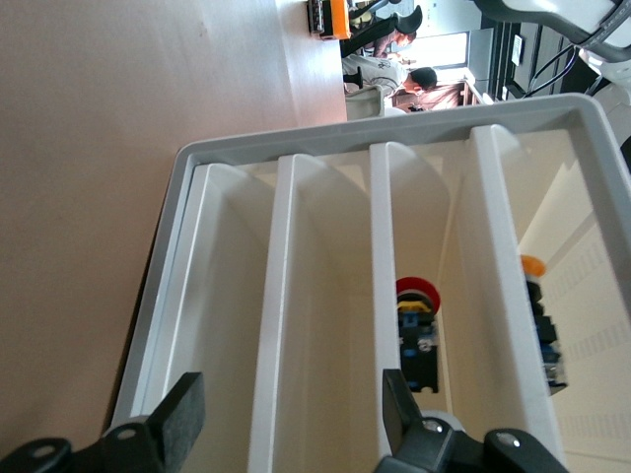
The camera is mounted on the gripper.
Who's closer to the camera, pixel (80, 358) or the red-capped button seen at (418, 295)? pixel (80, 358)
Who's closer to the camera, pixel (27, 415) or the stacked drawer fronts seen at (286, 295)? pixel (27, 415)
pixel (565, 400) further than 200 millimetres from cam yes
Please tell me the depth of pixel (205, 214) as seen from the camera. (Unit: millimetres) approximately 281 millimetres
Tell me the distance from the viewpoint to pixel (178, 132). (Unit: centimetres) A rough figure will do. approximately 29 centimetres
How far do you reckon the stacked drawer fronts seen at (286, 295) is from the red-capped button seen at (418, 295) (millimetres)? approximately 88 millimetres
